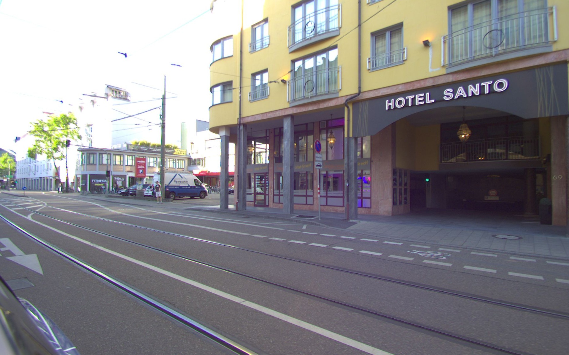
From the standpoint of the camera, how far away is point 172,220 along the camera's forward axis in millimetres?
12675

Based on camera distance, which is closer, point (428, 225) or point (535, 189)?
point (428, 225)

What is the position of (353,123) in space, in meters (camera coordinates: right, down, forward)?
(3.13, -2.21, 12.57)

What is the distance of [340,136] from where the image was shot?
53.4 feet

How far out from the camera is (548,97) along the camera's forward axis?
28.3 feet

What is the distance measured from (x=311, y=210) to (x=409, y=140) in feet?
21.9

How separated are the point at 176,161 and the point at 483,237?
50240 mm

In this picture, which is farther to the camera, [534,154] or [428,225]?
[534,154]

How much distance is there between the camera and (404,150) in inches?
624

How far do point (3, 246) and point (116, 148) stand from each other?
48.5 meters

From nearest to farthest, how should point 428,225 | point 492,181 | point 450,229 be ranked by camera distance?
point 450,229
point 428,225
point 492,181

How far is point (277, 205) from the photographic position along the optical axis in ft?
62.1

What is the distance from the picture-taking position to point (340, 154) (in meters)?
16.2

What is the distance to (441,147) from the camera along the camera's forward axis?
1660 cm

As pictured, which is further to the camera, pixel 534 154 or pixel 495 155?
pixel 495 155

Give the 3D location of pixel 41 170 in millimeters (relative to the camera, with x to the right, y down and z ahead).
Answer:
(-63078, -1599, 78234)

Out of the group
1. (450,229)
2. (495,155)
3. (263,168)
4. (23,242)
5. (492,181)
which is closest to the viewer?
(23,242)

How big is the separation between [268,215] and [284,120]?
5.46m

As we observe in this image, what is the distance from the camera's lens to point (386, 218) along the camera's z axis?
495 inches

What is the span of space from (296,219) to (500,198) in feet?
74.0

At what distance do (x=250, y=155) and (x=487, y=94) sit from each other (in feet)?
42.0

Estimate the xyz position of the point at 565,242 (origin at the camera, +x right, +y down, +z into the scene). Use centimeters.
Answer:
(729, 164, 754)

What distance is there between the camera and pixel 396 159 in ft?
48.6
